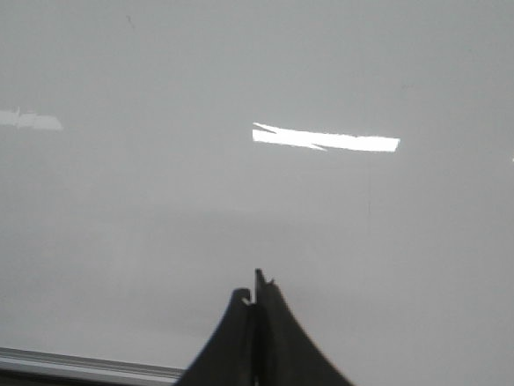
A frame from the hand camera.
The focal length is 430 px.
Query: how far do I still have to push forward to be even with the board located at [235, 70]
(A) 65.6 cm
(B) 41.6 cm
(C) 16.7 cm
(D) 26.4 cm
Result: D
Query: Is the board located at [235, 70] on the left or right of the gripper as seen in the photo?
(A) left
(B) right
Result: A
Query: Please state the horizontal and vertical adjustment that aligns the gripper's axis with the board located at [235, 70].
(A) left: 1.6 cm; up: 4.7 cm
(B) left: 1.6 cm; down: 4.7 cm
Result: A
